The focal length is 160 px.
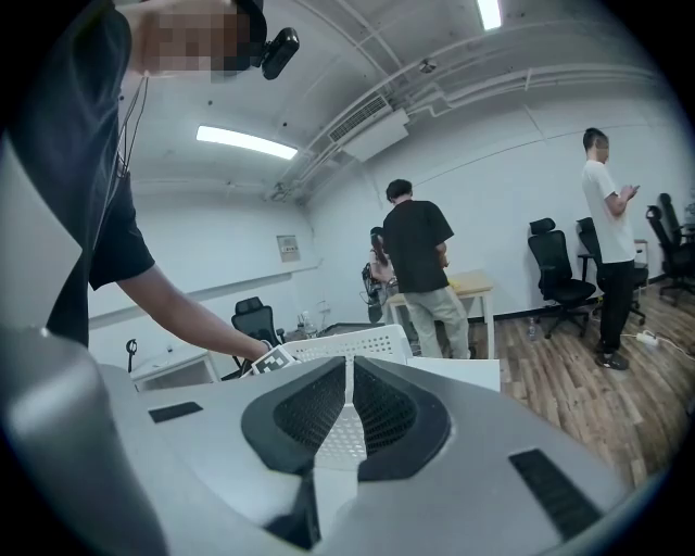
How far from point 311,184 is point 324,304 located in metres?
2.706

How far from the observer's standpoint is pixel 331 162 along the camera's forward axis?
8.774 ft

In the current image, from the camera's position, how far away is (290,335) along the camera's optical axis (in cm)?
286.0

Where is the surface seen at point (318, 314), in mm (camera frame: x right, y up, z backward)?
(-662, -839, -3539)

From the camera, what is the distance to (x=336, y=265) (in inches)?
134.07

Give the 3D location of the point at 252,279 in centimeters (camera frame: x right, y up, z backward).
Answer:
(-168.9, -5.7, -264.6)

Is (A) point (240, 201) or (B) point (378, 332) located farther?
(A) point (240, 201)

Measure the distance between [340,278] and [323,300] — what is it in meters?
0.708

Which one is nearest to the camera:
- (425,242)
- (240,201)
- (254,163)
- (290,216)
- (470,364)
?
(470,364)

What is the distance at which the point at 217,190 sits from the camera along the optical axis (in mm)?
2220

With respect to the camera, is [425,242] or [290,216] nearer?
[425,242]

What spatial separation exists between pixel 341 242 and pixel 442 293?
2424 mm

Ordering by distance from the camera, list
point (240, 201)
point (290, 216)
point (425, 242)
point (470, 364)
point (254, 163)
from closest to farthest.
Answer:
point (470, 364) → point (425, 242) → point (254, 163) → point (240, 201) → point (290, 216)

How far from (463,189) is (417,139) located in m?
1.052

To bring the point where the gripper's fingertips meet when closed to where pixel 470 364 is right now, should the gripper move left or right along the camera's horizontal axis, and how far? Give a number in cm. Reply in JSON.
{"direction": "right", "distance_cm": 38.8}

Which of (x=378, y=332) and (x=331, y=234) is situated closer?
(x=378, y=332)

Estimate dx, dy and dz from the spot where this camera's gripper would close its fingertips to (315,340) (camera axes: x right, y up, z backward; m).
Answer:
(-0.091, -0.135, -0.353)

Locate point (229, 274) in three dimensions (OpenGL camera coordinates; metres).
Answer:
(-1.929, 0.035, -2.327)

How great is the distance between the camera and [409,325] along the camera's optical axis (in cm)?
201.1

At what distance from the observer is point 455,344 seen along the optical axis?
1122 millimetres

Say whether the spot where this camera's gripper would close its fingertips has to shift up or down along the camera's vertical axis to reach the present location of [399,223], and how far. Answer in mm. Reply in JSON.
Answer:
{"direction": "up", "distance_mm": 453}

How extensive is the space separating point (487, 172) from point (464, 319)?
1.950m

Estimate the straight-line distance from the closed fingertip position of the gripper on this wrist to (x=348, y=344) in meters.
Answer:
0.358

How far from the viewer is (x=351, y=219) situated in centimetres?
298.2

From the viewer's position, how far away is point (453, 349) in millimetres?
1152

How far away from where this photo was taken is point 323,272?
3.682m

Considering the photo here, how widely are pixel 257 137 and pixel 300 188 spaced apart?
1749 mm
